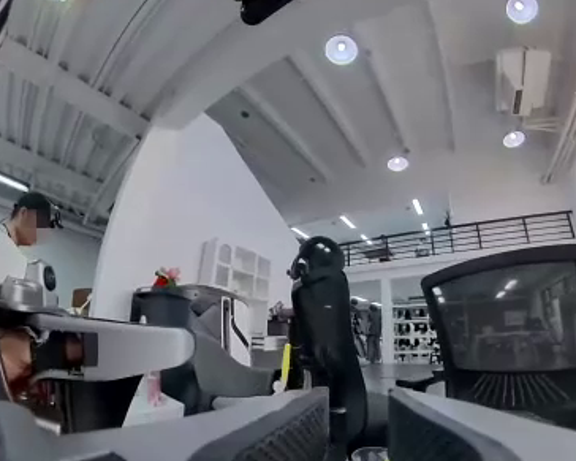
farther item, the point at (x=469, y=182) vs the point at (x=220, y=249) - the point at (x=469, y=182)
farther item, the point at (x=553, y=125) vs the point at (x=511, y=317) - the point at (x=553, y=125)
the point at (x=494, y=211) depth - 461 cm
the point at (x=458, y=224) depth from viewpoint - 506 cm
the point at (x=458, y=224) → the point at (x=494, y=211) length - 104 cm
